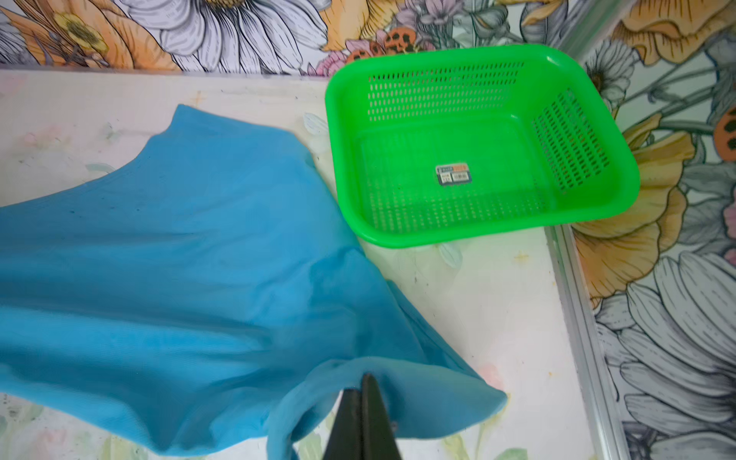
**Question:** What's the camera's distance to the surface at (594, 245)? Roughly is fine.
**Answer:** 0.41 m.

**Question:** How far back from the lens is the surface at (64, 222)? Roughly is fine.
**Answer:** 0.37 m.

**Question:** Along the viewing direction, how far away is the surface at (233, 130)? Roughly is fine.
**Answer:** 0.43 m.

